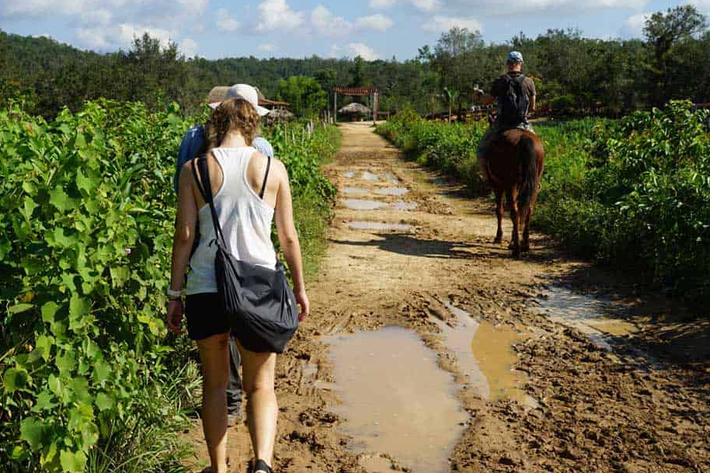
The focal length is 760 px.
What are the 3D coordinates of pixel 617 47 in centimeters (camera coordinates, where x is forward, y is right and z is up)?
(6536, 2243, 1616)

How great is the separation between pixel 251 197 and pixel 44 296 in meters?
0.93

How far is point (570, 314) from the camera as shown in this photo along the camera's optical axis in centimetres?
708

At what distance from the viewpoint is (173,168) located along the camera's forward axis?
556 centimetres

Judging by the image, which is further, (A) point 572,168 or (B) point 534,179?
(A) point 572,168

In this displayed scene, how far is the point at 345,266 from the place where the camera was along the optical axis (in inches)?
346

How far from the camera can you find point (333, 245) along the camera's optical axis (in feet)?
33.0

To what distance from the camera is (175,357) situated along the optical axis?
4960 mm

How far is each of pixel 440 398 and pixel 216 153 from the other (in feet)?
8.76

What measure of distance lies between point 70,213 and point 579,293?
5994mm

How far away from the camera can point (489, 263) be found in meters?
9.15

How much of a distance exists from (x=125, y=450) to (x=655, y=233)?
242 inches

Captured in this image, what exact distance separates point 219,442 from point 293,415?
4.22 ft

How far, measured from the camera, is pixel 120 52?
157 ft

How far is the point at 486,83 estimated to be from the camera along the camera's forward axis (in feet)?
186

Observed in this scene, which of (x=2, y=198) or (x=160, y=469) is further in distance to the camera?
(x=160, y=469)

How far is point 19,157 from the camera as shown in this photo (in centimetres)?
340

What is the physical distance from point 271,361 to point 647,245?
5.75 meters

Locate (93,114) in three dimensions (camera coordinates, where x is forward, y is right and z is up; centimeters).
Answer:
(533, -184, 86)

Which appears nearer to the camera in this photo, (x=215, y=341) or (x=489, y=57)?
(x=215, y=341)

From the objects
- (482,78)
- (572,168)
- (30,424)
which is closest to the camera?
(30,424)

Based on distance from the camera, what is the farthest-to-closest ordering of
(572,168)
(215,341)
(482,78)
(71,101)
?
1. (482,78)
2. (71,101)
3. (572,168)
4. (215,341)

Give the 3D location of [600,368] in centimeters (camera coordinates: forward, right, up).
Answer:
(570, 182, -98)
